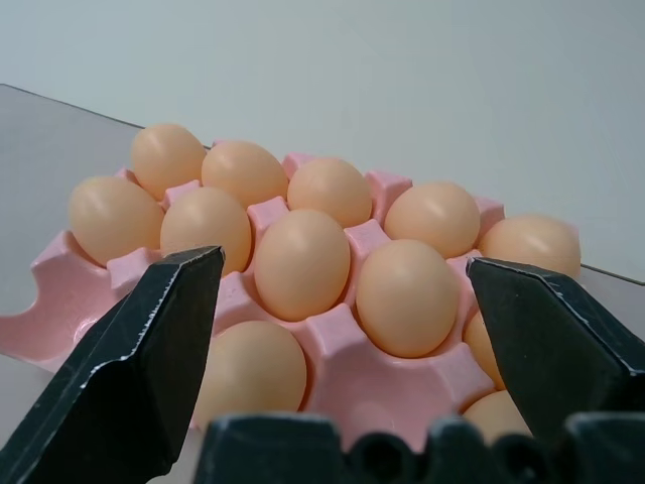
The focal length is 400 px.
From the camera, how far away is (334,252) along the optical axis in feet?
0.509

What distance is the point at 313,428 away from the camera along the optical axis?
4.8 cm

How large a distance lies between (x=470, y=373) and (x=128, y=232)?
152mm

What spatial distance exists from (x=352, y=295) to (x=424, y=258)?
0.104ft

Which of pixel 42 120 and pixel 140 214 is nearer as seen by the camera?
pixel 140 214

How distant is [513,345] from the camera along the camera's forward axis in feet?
0.272

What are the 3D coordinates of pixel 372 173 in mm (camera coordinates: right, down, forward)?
(29, -35, 208)

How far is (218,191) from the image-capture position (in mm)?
174

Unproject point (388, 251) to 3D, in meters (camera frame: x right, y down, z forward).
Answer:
(0.027, 0.004, 0.152)

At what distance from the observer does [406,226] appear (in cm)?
17.2

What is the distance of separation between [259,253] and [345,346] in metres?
0.051

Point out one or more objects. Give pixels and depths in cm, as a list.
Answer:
- empty cup (39, 304): 17.7 cm

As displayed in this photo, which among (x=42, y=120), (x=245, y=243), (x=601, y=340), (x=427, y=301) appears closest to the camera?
(x=601, y=340)

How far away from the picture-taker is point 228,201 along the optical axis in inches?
6.75

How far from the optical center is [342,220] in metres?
0.178

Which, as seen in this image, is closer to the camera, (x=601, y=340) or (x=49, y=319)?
(x=601, y=340)

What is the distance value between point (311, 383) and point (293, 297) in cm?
3.3

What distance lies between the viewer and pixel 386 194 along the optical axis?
19.9cm
